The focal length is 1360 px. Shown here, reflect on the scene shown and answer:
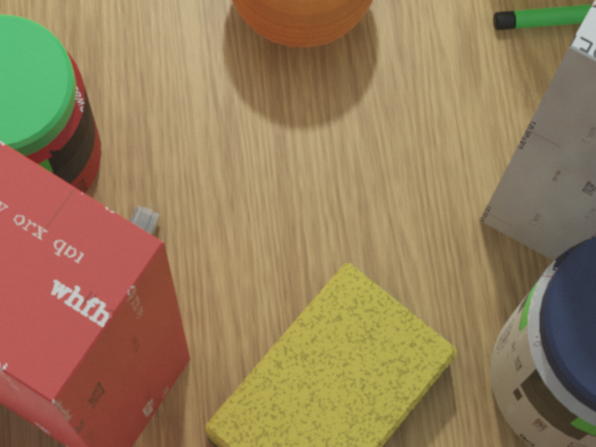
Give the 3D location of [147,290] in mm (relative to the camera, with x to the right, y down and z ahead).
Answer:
(-53, 23, 475)

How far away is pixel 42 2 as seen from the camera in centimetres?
69.4

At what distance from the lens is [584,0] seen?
27.70 inches

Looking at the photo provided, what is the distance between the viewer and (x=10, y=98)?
57.7 centimetres

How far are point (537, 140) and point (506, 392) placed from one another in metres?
0.122

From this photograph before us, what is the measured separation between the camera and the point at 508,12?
27.18 inches

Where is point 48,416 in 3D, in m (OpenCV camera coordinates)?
(-0.094, 0.072, 0.509)

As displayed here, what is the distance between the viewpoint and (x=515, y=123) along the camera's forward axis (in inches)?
26.84

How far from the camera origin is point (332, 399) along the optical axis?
611 millimetres

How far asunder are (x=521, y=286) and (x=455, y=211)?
49mm

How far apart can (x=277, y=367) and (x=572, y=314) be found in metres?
0.146

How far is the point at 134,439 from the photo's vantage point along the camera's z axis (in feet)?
2.037

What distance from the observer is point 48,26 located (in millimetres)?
690

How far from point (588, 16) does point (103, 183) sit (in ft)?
0.912

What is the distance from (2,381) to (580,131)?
0.238 metres

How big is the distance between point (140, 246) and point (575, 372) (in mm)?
182

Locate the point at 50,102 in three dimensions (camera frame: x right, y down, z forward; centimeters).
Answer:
(-10.5, -5.1, 57.6)

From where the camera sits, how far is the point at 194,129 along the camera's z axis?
0.676 m
